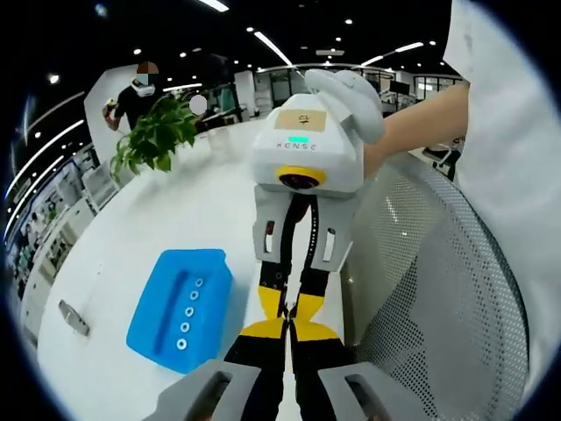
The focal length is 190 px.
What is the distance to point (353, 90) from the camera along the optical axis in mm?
69

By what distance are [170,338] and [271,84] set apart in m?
5.88

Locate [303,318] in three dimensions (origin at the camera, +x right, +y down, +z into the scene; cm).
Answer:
(1.1, 7.5, 14.1)

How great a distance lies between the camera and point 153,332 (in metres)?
0.18

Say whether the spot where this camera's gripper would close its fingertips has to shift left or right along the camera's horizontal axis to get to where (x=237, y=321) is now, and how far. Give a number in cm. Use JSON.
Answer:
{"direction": "left", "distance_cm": 7.2}

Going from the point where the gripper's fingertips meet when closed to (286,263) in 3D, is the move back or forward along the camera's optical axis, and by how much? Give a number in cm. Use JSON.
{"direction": "forward", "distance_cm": 3.4}

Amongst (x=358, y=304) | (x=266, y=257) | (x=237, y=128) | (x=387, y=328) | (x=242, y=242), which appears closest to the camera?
(x=266, y=257)

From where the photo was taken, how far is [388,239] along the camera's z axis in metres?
0.23

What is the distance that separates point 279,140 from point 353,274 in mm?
261

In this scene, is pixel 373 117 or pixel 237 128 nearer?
pixel 373 117

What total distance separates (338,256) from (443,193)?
151mm

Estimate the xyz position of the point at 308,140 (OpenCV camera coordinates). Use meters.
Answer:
(0.008, -0.039, 0.076)

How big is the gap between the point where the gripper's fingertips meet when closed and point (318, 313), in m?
0.11

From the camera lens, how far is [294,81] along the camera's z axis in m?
4.16

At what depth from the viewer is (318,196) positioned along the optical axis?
136 mm

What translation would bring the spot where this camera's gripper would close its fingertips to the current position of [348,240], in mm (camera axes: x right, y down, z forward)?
(41, -49, 22)

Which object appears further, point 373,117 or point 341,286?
point 341,286

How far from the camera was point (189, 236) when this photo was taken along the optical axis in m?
0.35

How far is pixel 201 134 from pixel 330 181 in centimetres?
174.8

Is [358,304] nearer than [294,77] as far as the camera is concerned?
Yes

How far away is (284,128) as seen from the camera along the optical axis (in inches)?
3.06

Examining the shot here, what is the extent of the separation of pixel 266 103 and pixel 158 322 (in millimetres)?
5829

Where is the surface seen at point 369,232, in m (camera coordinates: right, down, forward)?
(0.124, 0.007, 0.274)

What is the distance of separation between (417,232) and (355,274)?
0.417 ft

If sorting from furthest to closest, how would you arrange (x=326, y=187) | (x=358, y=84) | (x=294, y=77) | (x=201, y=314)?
1. (x=294, y=77)
2. (x=201, y=314)
3. (x=326, y=187)
4. (x=358, y=84)

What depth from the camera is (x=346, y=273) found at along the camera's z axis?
0.30m

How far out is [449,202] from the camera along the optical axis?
14.7 centimetres
